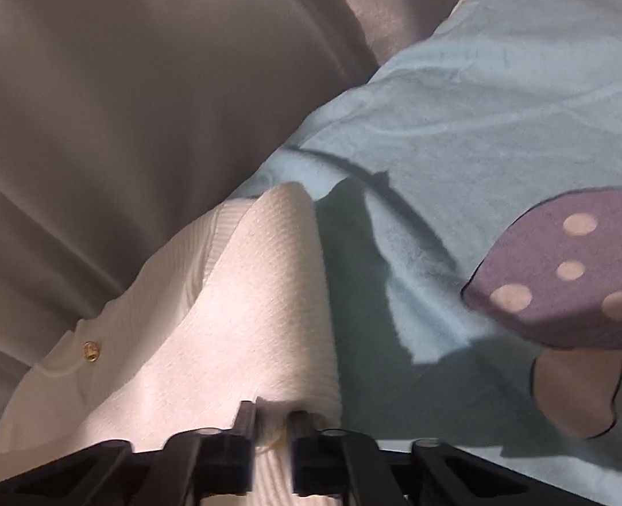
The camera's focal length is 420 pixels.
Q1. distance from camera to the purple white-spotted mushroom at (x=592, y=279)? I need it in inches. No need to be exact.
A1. 5 inches

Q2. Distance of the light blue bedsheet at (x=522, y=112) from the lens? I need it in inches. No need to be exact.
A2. 8 inches

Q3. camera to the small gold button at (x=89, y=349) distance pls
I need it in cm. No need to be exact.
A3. 31 centimetres

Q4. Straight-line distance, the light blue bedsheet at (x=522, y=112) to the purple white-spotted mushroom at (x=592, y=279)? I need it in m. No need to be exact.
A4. 0.10 metres

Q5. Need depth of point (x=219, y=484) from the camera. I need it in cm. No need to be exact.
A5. 8 centimetres

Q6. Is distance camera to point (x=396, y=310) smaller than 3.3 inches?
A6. No

